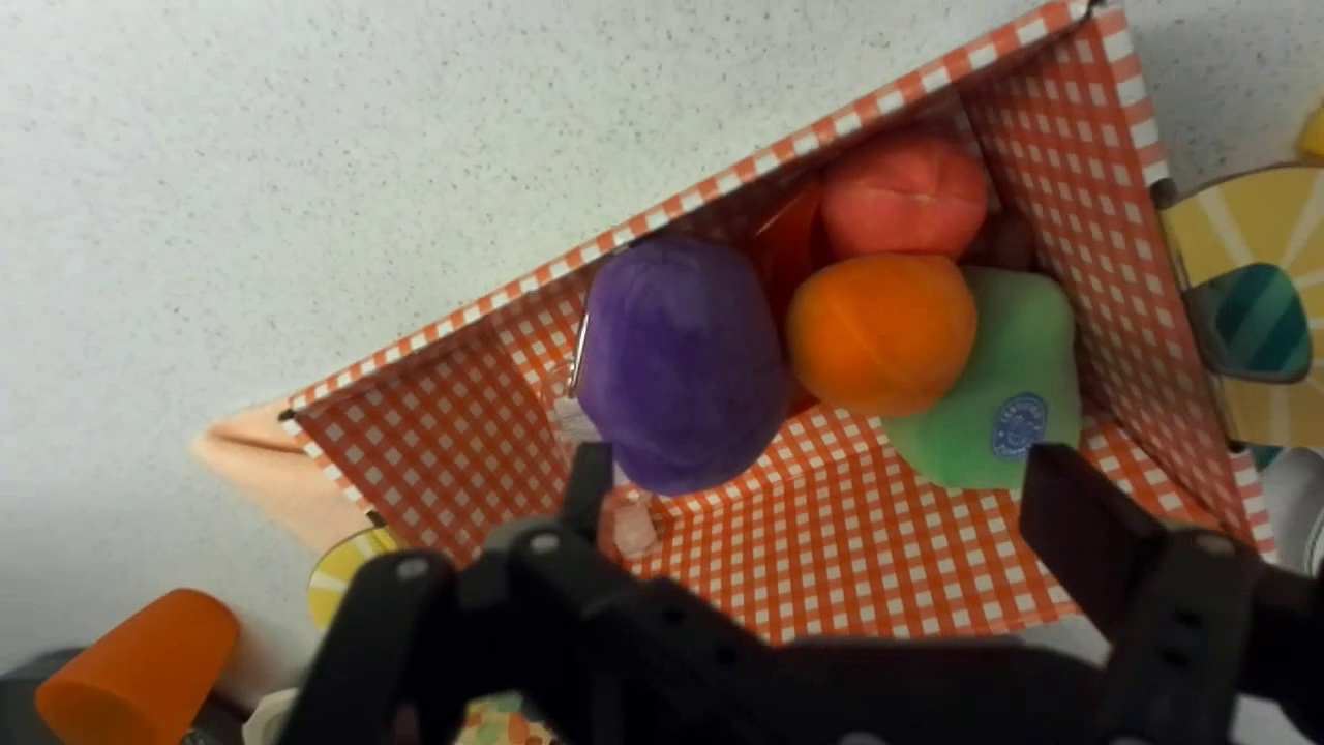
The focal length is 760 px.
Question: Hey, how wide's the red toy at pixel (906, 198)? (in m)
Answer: approximately 0.035 m

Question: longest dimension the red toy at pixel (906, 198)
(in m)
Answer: approximately 0.050 m

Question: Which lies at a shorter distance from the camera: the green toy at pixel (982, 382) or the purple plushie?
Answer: the purple plushie

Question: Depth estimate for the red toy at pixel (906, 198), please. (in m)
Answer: approximately 0.225 m

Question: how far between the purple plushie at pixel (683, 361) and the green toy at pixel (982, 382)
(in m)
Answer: approximately 0.114 m

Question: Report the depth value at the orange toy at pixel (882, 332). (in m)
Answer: approximately 0.216 m

